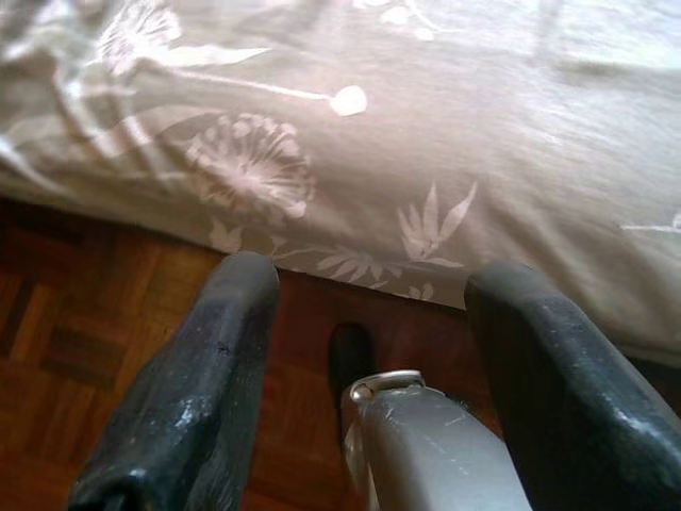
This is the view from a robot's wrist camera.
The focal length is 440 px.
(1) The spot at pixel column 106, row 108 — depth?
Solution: 0.28 m
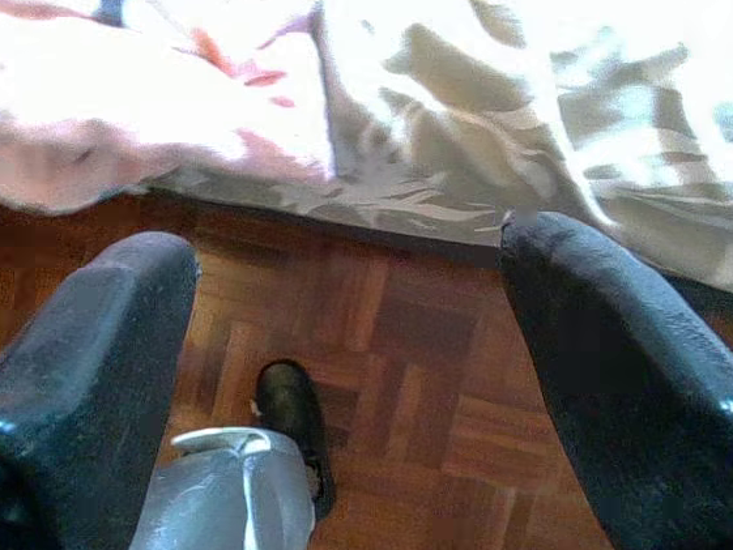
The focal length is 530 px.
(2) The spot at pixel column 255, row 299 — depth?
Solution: 0.69 m
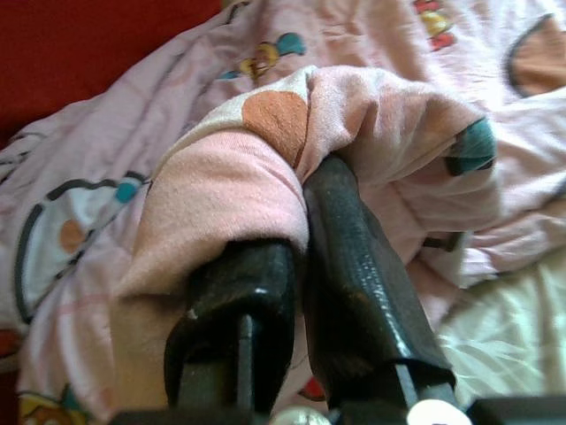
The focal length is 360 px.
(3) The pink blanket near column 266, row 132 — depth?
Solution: 0.08 m
